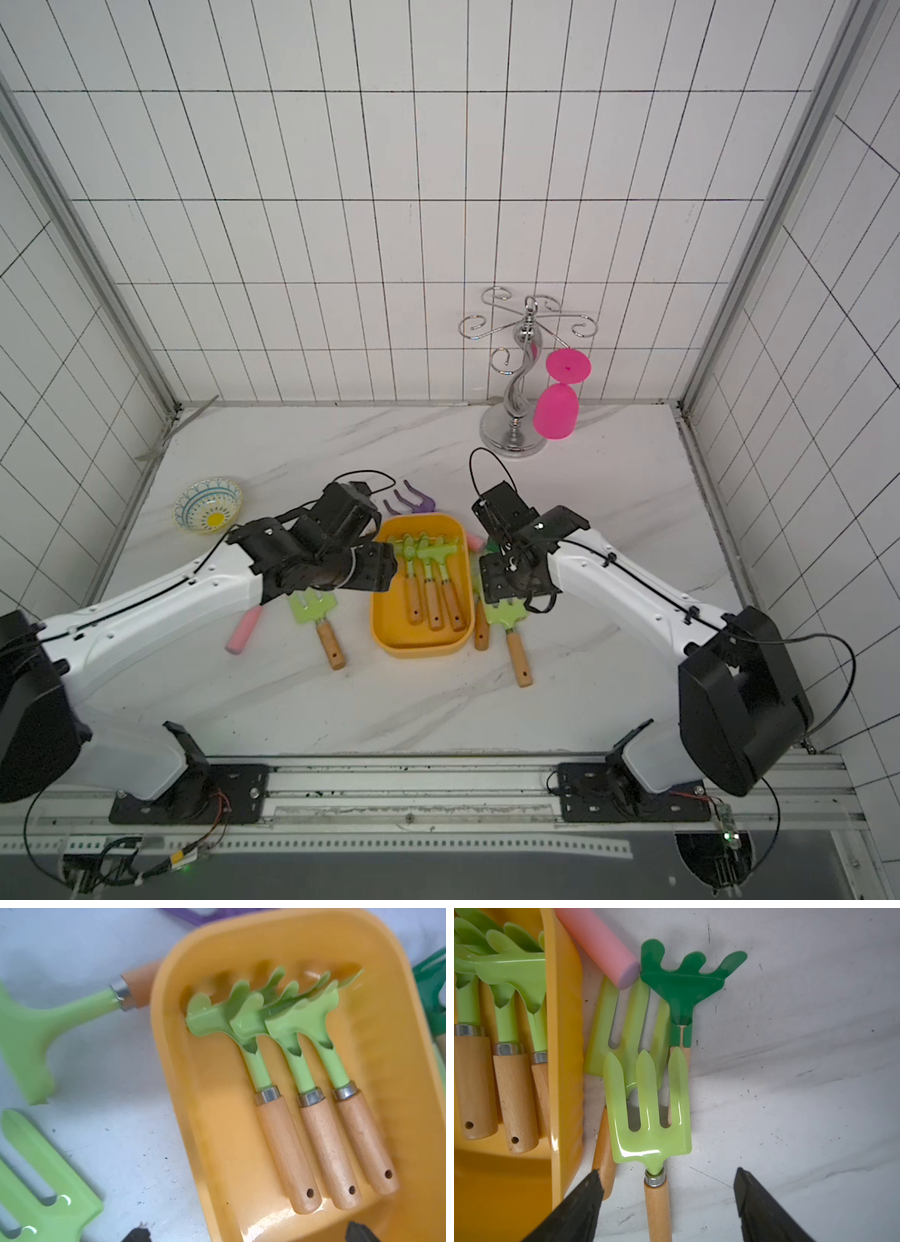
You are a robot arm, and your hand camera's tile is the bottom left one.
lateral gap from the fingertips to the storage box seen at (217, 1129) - 0.015 m to the left.
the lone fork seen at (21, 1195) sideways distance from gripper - 0.141 m to the left.
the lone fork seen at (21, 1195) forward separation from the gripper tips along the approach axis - 0.069 m.
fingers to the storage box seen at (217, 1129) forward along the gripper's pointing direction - 0.107 m.
